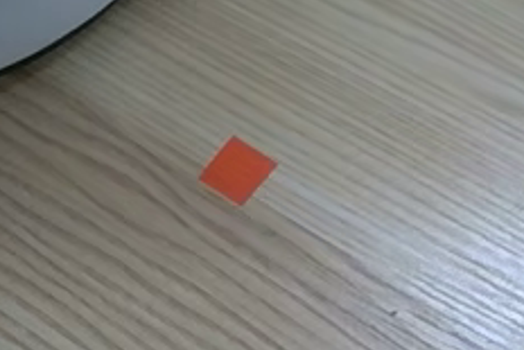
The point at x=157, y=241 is 0.0 centimeters above the table.
